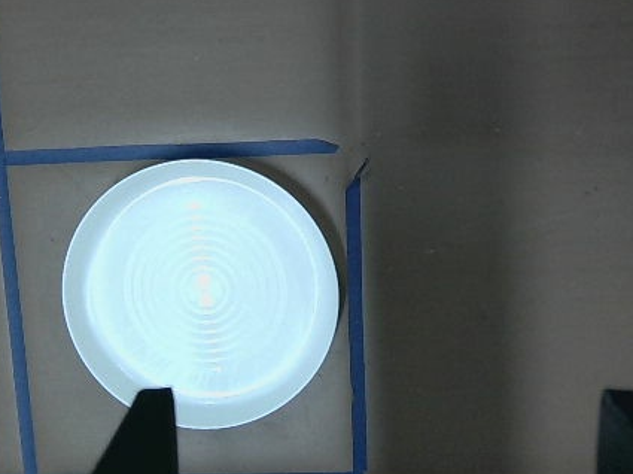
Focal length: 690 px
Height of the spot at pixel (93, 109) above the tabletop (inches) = 0.0
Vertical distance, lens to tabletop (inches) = 17.7
